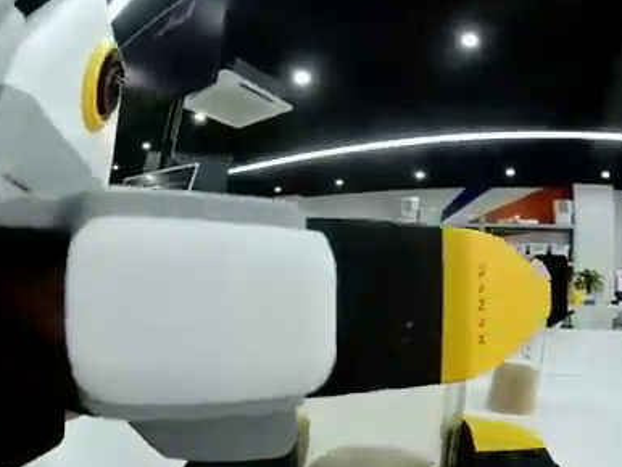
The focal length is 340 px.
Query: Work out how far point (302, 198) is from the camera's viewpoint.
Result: 584.6 centimeters
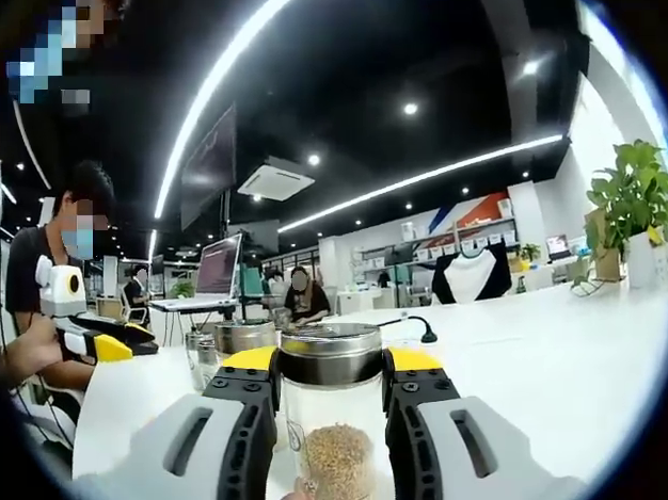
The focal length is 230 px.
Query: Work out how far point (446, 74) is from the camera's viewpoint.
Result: 171.4 centimeters
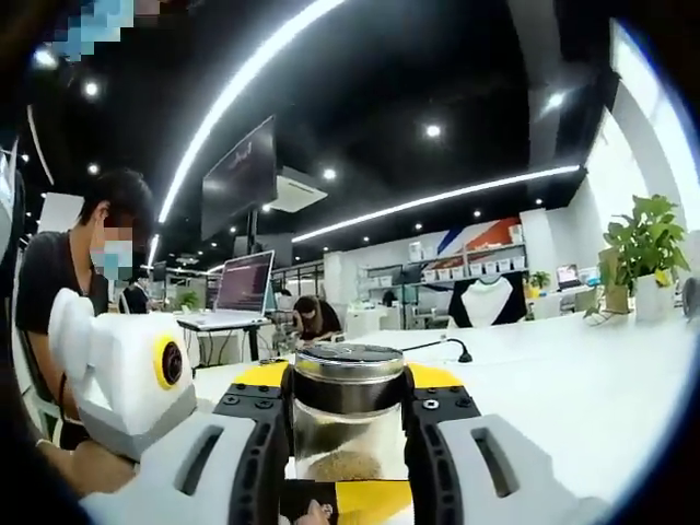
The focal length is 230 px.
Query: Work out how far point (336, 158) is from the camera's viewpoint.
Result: 309.7 centimeters
